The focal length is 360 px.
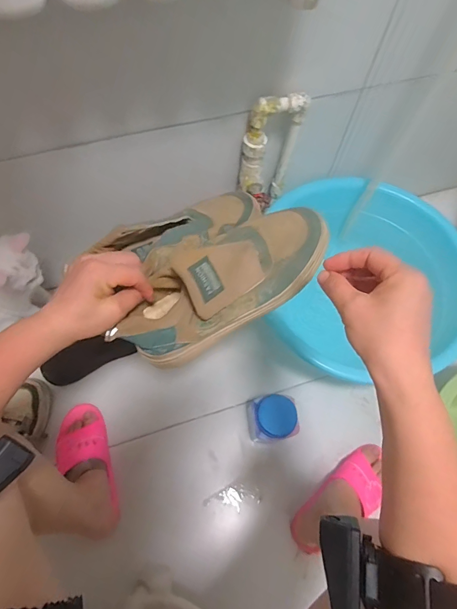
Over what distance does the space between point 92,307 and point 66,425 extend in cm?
47.3

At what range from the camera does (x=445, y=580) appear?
21.6 centimetres

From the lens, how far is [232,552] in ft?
2.19

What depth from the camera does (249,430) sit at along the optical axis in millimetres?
752

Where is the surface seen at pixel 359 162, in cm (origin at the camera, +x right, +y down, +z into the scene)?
(28.2, -30.5, 78.3)

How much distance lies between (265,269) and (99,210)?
40.8cm

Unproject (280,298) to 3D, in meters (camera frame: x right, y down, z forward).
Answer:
(0.061, -0.006, 0.424)

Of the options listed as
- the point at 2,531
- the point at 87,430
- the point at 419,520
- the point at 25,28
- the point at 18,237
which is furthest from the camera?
the point at 87,430

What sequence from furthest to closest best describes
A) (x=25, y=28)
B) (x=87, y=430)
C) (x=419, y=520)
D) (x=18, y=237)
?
1. (x=87, y=430)
2. (x=18, y=237)
3. (x=25, y=28)
4. (x=419, y=520)

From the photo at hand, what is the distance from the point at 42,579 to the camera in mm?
360

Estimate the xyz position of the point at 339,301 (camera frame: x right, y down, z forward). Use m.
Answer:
(0.093, -0.002, 0.301)

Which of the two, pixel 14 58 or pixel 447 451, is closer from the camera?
pixel 447 451

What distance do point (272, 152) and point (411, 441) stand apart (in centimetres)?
59.5

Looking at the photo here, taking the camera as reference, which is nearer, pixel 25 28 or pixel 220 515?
pixel 25 28

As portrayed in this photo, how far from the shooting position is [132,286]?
37.2cm

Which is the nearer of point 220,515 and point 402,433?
point 402,433

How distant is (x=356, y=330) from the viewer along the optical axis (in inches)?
11.00

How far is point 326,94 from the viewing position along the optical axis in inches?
24.26

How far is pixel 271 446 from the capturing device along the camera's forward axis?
754mm

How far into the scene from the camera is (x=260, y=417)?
662 mm

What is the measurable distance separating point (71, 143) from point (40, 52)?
0.418ft

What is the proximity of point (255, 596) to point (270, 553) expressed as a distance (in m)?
0.07

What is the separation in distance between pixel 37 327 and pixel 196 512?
54.9 cm
